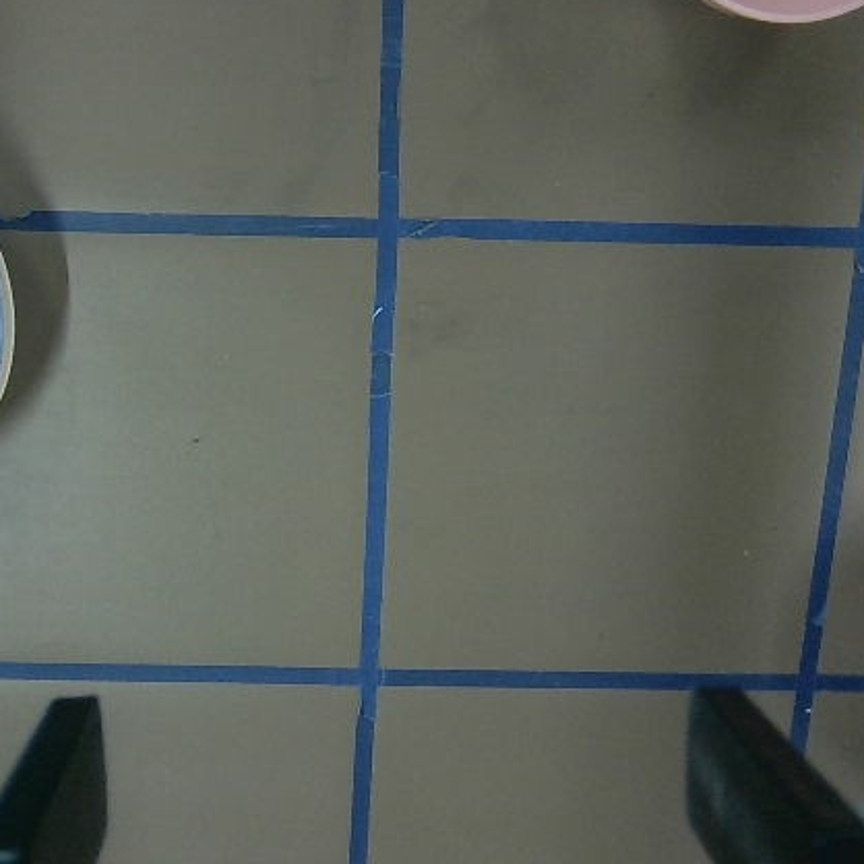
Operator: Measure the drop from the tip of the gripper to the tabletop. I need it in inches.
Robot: 13.0 inches
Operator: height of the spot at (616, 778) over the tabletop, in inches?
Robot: 0.0 inches
